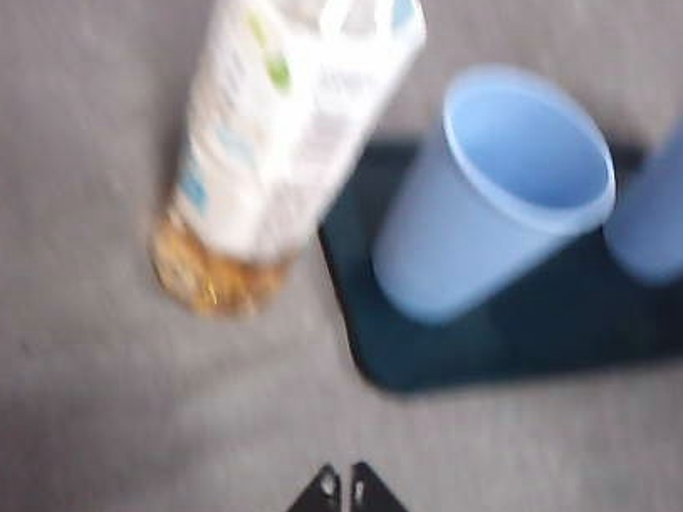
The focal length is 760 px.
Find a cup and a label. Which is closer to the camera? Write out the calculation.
Cup: pixel (510, 177), depth ≈ 38.2 cm
Label: pixel (287, 101), depth ≈ 25.1 cm
Comparison: 25.1 < 38.2
Closer: label
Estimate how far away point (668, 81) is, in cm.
62.4
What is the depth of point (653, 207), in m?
0.445
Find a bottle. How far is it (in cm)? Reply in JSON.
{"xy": [318, 31], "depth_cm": 23.0}
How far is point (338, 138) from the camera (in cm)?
27.0
